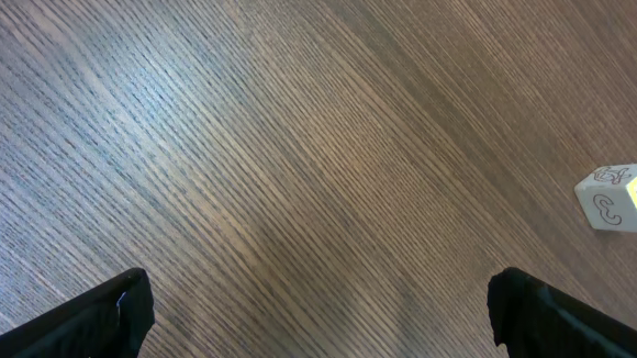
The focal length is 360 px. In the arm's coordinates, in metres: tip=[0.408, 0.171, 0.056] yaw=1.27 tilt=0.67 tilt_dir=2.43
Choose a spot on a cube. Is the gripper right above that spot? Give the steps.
Cube: at (623, 193)
Where the gripper would land: (278, 256)
Gap right in the image: about 0.185 m
Gap up in the image: about 0.033 m
Image right, in the arm's axes = (cos(yaw), sin(yaw)) = (cos(1.27), sin(1.27)) = (0.296, 0.955)
Image up, in the arm's axes = (-sin(yaw), cos(yaw)) = (-0.955, 0.296)
Move = gap right * image right + gap up * image up = 0.185 * (0.296, 0.955) + 0.033 * (-0.955, 0.296) = (0.023, 0.186) m
Target = tip + move = (0.408, 0.171) + (0.023, 0.186) = (0.431, 0.357) m
Length of the move = sqrt(0.023^2 + 0.186^2) = 0.187 m
Lined up (within 0.02 m)? 0.187 >= 0.02, so no
